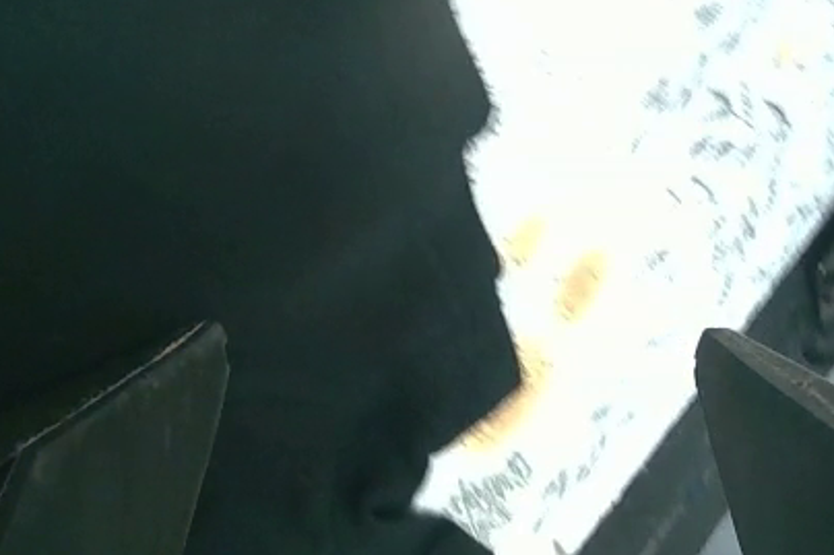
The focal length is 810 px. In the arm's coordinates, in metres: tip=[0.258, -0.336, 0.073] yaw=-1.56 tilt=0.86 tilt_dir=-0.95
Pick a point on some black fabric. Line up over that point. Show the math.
Black fabric: pixel (135, 52)
Spot straight below the gripper: (327, 268)
Error right in the picture ≈ -0.034 m
Error up in the picture ≈ 0.051 m
Picture right, in the arm's axes = (cos(yaw), sin(yaw)) = (cos(-1.56), sin(-1.56)) = (0.011, -1.000)
Picture up, in the arm's axes = (-sin(yaw), cos(yaw)) = (1.000, 0.011)
Move = error right · picture right + error up · picture up = -0.034 · (0.011, -1.000) + 0.051 · (1.000, 0.011) = (0.051, 0.035) m
Goal = tip + move = (0.258, -0.336) + (0.051, 0.035) = (0.309, -0.301) m
Length of the move = √(0.051² + 0.035²) = 0.062 m
Already lined up (within 0.02 m)? 0.062 ≥ 0.02, so no
